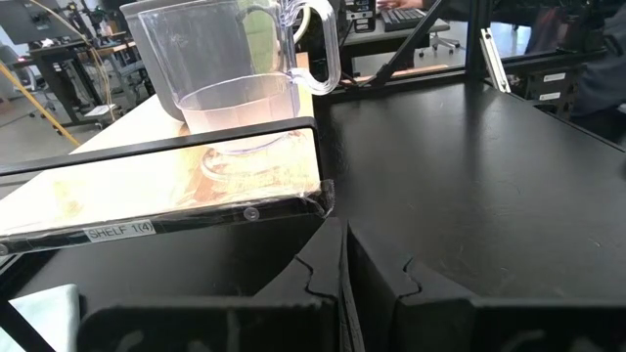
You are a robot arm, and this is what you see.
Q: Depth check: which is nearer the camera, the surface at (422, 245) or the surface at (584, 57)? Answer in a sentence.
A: Measured from the camera, the closer of the surface at (422, 245) and the surface at (584, 57) is the surface at (422, 245).
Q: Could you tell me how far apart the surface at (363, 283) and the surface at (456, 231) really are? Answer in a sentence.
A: The Euclidean distance from the surface at (363, 283) to the surface at (456, 231) measures 267 millimetres.
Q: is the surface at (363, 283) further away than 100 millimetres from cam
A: no
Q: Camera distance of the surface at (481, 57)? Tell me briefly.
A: The surface at (481, 57) sits 679 millimetres from the camera.
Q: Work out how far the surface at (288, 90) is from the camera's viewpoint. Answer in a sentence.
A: The distance from the camera to the surface at (288, 90) comes out to 164 millimetres.
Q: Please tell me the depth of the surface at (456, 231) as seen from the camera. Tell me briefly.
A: The depth at the surface at (456, 231) is 314 millimetres.
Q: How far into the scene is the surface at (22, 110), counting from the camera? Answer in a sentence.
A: In camera coordinates, the surface at (22, 110) has a depth of 4580 millimetres.
